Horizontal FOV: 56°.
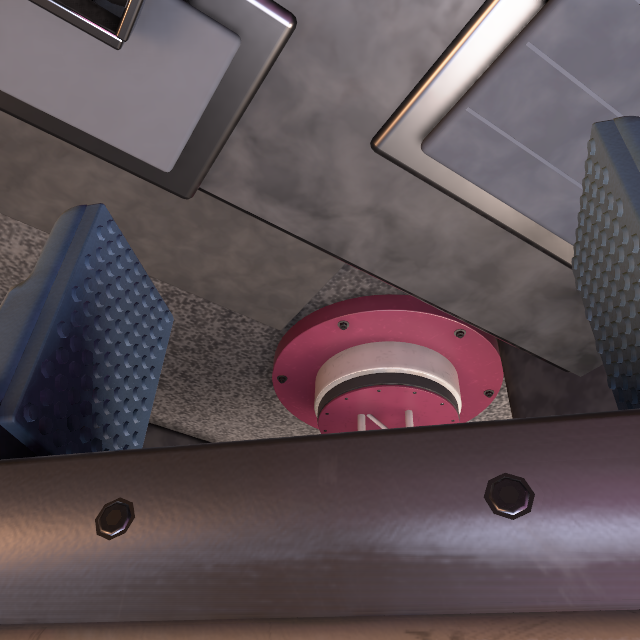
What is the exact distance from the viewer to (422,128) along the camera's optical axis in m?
0.490

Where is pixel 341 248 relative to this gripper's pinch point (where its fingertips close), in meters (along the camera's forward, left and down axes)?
(0.475, -0.016, -0.053)

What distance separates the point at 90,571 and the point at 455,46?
456mm

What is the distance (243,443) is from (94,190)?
1.118 m

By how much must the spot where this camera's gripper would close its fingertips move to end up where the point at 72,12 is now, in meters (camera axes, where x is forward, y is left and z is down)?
(0.258, 0.165, -0.179)

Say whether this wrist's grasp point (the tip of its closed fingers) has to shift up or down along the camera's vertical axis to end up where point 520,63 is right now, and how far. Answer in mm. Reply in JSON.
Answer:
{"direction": "up", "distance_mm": 165}

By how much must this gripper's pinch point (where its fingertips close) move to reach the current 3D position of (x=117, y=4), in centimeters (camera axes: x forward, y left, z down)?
(28.3, 14.4, -19.8)

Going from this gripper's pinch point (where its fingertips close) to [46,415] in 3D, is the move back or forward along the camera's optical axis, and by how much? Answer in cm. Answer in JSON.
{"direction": "back", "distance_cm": 3.1}

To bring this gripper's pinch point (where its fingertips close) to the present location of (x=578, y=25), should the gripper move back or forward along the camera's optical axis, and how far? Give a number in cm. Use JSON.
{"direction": "forward", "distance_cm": 28.0}

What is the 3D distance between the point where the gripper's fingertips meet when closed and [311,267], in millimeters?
1091

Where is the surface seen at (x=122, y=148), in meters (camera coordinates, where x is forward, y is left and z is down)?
(0.502, 0.164, -0.143)

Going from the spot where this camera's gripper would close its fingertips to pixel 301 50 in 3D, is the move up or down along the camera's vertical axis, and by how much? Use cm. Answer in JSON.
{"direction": "up", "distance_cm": 18.4}

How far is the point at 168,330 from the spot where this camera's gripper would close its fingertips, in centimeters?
5.1

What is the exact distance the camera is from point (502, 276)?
0.627 m

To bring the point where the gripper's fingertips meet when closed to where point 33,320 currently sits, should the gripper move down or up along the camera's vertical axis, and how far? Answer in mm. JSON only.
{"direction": "down", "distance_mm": 18}

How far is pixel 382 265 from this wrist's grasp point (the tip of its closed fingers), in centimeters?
49.6

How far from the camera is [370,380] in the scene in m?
1.301

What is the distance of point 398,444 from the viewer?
6.7 centimetres

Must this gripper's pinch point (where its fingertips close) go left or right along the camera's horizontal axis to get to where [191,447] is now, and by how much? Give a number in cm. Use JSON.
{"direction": "left", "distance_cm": 2.1}

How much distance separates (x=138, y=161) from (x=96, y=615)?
1.676 feet
